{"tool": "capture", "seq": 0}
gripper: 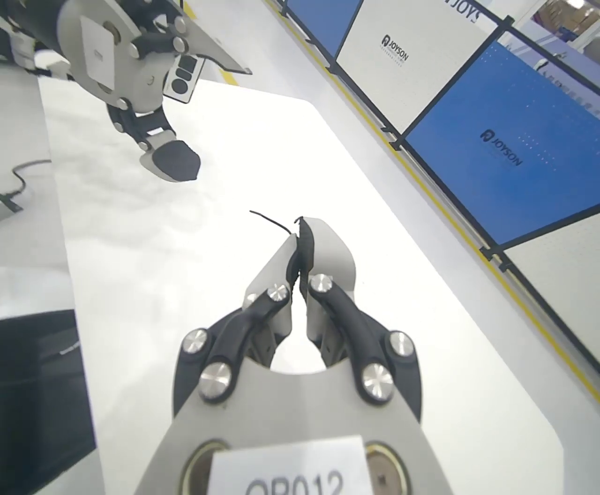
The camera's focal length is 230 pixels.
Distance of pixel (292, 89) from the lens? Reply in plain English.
From the viewpoint of this photo, pixel (292, 89) is 208.2cm away.
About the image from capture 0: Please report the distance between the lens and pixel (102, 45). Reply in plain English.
Pixel (102, 45) has a depth from the camera of 14.9cm.
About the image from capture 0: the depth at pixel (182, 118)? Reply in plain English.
The distance from the camera to pixel (182, 118) comes out to 39.7cm.
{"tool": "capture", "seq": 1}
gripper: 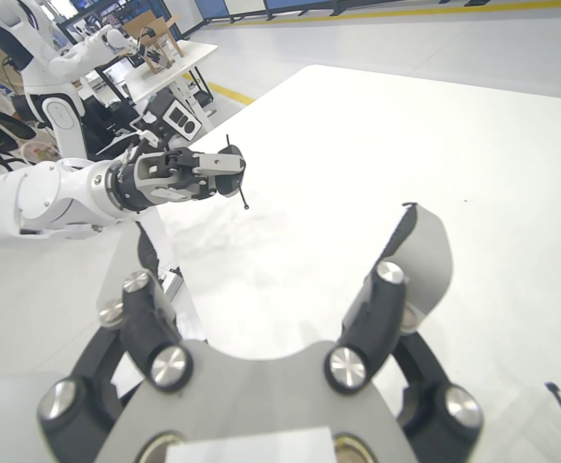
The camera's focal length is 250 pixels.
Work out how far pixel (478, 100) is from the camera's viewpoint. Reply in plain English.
Pixel (478, 100) lies at roughly 37.5cm from the camera.
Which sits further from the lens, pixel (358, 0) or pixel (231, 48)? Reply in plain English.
Comparing how far pixel (231, 48) and pixel (358, 0) are from the camera, the farther is pixel (231, 48).
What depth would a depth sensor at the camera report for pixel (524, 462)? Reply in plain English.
By my estimate, pixel (524, 462) is 18.8cm from the camera.
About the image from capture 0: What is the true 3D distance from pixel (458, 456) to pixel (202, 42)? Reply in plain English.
The distance separating pixel (458, 456) and pixel (202, 42) is roughly 55.5cm.
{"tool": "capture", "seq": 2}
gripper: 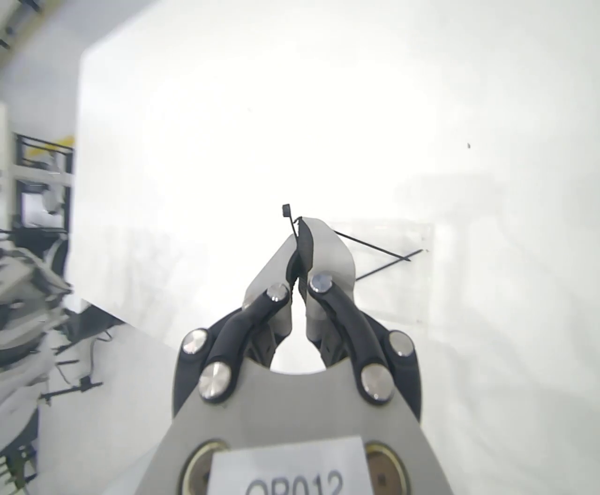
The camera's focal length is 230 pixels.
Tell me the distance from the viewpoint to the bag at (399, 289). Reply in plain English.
In this image, the depth of the bag at (399, 289) is roughly 19.4cm.
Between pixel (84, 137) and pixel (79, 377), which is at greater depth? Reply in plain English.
As for pixel (84, 137) and pixel (79, 377), the farther away is pixel (79, 377).
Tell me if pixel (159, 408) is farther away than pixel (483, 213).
yep
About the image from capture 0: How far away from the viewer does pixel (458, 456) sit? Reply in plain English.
Seen from the camera, pixel (458, 456) lies at a depth of 29.7cm.
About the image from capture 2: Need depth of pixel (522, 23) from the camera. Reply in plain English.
Pixel (522, 23) appears at a camera distance of 15.7cm.
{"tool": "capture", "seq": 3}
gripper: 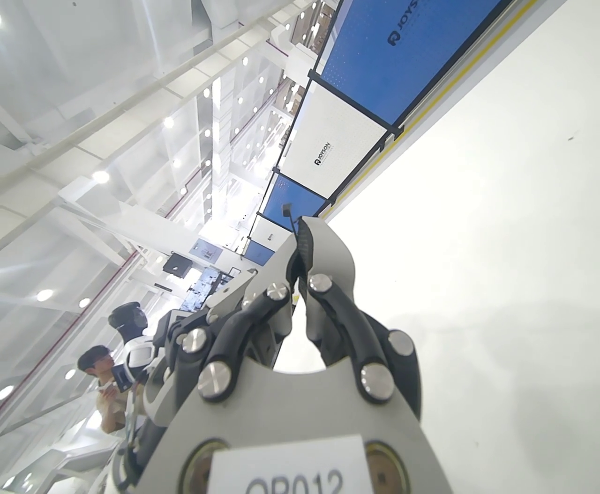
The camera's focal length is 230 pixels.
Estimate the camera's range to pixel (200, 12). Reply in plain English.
Along the camera's viewing axis, pixel (200, 12) is 528.7cm out.
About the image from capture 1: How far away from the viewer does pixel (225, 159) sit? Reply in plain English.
The depth at pixel (225, 159) is 24.1cm.
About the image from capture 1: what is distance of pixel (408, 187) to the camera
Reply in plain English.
Seen from the camera, pixel (408, 187) lies at a depth of 33.4cm.
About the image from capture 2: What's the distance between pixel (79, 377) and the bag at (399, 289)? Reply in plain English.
A string stretched from pixel (79, 377) to the bag at (399, 289) would measure 352.4cm.
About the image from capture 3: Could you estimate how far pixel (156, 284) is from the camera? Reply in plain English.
Pixel (156, 284) has a depth from the camera of 648.3cm.
